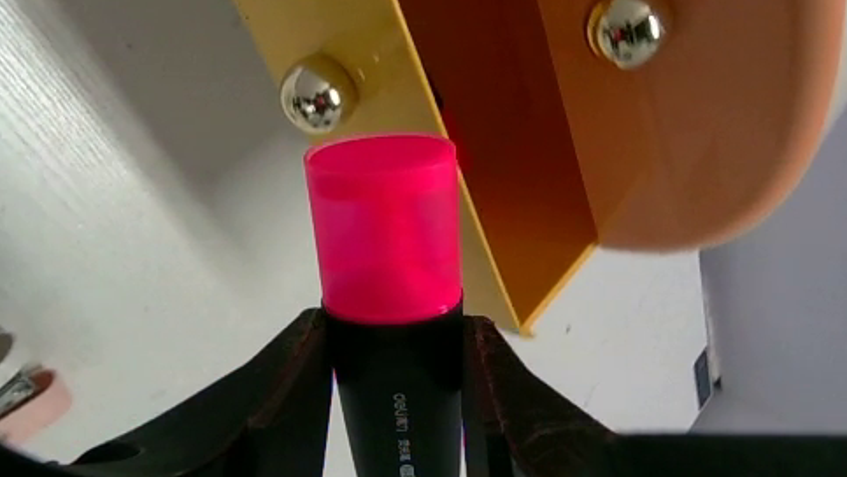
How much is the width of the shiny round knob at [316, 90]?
2.2 centimetres

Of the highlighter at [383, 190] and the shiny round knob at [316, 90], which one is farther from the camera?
the shiny round knob

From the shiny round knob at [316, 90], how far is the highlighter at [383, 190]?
9.2 centimetres

